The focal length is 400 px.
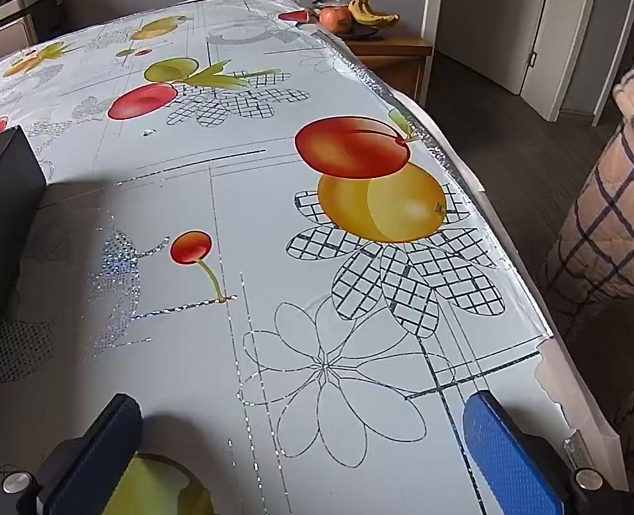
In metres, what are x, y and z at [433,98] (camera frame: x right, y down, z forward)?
(0.579, -0.795, 1.789)

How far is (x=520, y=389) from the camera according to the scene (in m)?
0.116

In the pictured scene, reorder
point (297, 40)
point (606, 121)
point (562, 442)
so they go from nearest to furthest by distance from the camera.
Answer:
point (562, 442), point (297, 40), point (606, 121)

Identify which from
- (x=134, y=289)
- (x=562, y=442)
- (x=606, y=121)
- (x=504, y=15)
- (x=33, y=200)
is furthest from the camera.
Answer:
(x=606, y=121)

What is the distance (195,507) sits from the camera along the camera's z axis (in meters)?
0.091

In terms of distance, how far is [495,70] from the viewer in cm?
194.3

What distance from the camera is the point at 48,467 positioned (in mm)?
63

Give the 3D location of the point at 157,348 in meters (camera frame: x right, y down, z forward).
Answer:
(-0.054, 0.030, 0.124)

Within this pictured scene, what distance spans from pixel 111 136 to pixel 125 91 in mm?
71

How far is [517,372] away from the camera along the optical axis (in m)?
0.120

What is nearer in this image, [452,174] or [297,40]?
[452,174]

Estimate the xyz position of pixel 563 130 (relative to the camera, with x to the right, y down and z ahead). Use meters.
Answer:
(1.307, -0.701, 1.728)

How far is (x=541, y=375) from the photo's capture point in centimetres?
11.8

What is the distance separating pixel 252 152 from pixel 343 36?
1010 mm

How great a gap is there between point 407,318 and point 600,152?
2.186 metres

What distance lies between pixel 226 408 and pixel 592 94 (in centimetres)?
247.1

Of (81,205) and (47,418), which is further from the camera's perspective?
(81,205)

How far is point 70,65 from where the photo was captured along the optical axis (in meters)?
0.325

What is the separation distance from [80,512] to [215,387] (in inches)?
2.37

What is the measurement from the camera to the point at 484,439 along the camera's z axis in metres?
0.092

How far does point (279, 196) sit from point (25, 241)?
0.421 ft

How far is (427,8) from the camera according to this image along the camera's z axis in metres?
1.274

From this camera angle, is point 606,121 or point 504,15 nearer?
point 504,15
